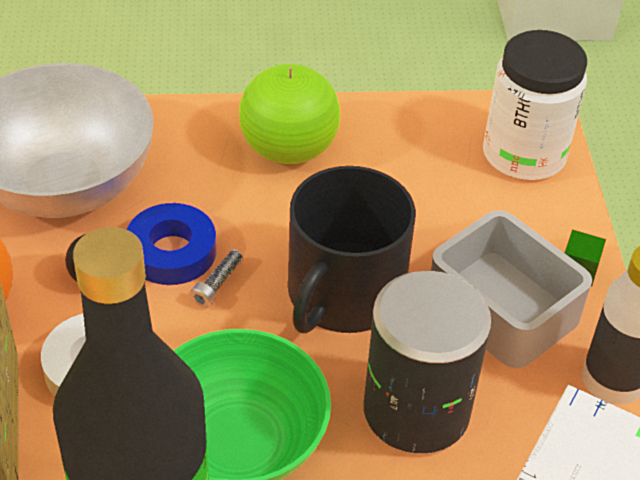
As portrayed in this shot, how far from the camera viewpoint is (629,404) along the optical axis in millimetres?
855

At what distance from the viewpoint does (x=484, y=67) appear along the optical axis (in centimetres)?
250.2

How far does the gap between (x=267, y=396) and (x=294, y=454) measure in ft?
0.176

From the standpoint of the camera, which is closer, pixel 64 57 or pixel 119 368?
pixel 119 368

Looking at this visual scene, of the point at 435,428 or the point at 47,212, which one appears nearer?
the point at 435,428

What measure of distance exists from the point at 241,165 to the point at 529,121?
0.236m

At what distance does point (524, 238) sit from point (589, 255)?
51mm

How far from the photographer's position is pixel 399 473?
2.659 feet

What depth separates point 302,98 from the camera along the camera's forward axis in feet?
3.135

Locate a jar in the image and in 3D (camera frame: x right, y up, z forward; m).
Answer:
(535, 104), at (0.166, 0.104, 0.939)

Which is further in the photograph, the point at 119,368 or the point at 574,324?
the point at 574,324

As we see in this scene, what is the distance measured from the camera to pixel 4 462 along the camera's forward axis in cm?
73.6

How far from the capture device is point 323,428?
77.9 cm

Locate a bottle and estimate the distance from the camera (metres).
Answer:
[126,378], 0.570 metres

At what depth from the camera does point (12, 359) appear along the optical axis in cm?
82.8

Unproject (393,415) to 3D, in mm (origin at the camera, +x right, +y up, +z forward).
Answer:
(48, -114, 794)

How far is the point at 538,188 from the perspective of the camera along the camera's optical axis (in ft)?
3.278

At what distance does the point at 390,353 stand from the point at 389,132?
1.077 feet

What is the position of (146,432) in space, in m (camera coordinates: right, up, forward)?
(-0.083, -0.092, 0.585)
